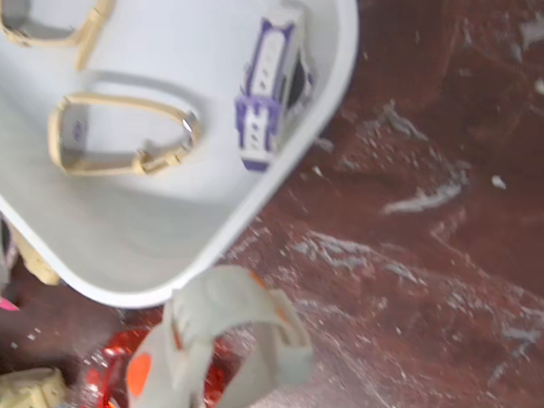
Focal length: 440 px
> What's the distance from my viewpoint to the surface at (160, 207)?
238 mm
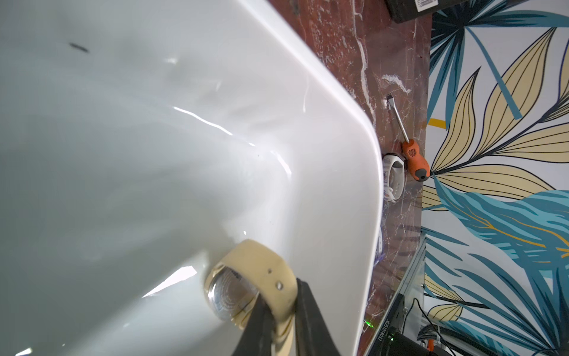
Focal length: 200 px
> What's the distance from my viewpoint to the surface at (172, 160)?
92 mm
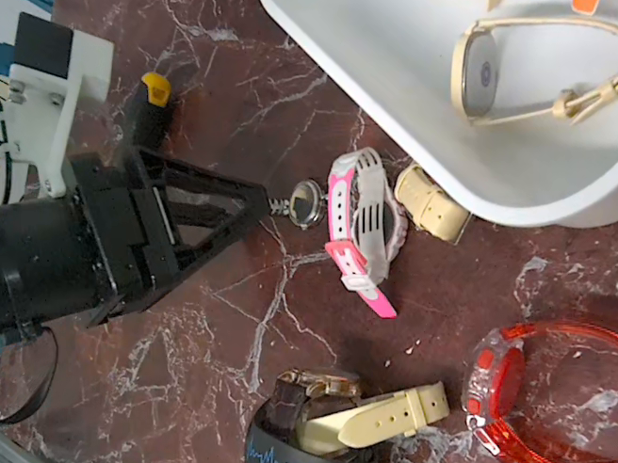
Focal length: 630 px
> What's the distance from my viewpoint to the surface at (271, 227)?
409 mm
